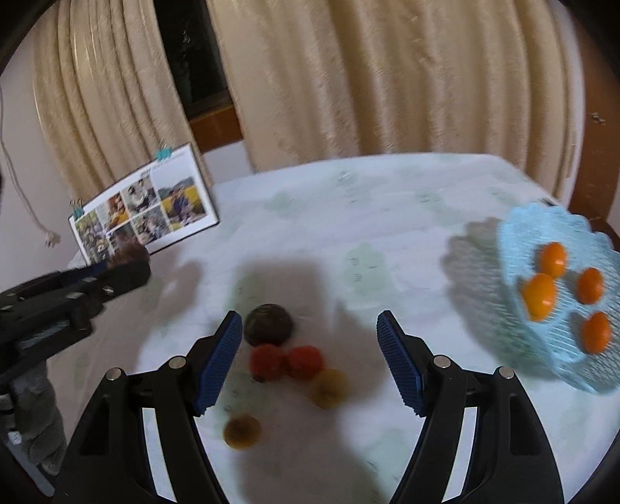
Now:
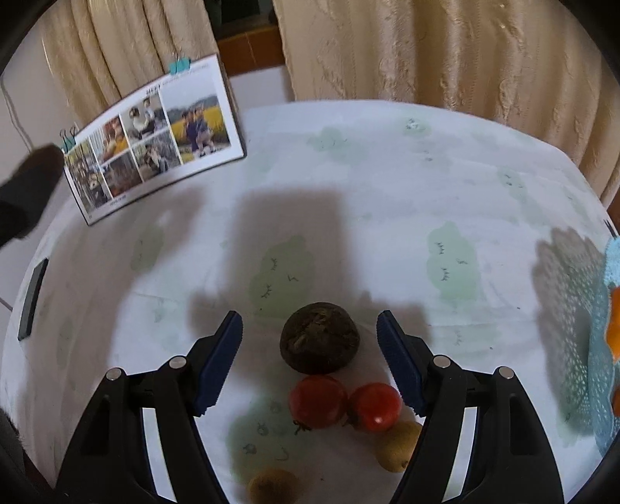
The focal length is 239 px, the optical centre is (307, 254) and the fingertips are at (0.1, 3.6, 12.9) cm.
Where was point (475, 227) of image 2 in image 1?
[387, 241]
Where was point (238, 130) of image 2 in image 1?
[211, 203]
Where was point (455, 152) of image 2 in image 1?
[377, 189]
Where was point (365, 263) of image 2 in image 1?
[300, 281]
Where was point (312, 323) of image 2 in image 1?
[259, 312]
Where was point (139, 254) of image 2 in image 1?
[145, 299]
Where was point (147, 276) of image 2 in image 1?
[153, 312]
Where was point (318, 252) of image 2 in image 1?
[268, 279]
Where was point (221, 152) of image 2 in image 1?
[200, 220]
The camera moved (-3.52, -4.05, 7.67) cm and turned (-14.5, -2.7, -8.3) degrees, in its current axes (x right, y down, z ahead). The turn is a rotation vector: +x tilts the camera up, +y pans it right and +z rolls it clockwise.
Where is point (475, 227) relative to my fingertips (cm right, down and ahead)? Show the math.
In image 1: (387, 241)
Lens distortion: too large to triangulate
Depth by eye ≈ 16.2 cm
Right of the camera ≈ 14.0 cm
Down from the camera ≈ -2.2 cm
From the fingertips = (right, down, depth) − fingertips = (14.0, -2.2, 16.2) − (0.1, 3.6, 12.9) = (13.9, -5.8, 3.3) cm
Between the fingers? no
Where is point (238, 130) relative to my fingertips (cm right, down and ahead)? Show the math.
In image 1: (211, 203)
Lens distortion: too large to triangulate
Depth by eye ≈ 25.0 cm
Right of the camera ≈ -8.3 cm
Down from the camera ≈ -14.8 cm
From the fingertips = (right, down, depth) − fingertips = (-8.3, -14.8, 25.0) − (0.1, 3.6, 12.9) = (-8.4, -18.4, 12.1) cm
Between the fingers? no
